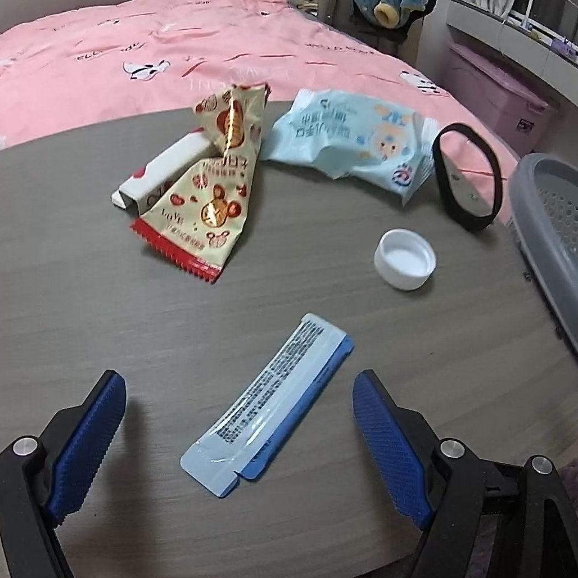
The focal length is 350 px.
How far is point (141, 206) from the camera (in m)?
0.170
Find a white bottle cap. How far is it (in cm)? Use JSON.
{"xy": [404, 259], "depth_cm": 15.7}
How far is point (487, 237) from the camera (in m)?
0.178
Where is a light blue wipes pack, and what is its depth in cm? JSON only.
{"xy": [356, 144], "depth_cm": 18.1}
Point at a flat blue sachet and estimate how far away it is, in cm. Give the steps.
Position in the image: (270, 403)
Opposite edges: (247, 387), (294, 427)
Size in the image = √((294 − 247)² + (427 − 387)²) = 62 px
Physical size ≈ 2.3 cm
Depth = focal length × physical size / size in the image = 350 × 2.3 / 62 = 13.0 cm
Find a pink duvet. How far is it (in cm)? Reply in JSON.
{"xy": [182, 55], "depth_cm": 49.3}
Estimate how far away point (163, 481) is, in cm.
10.8
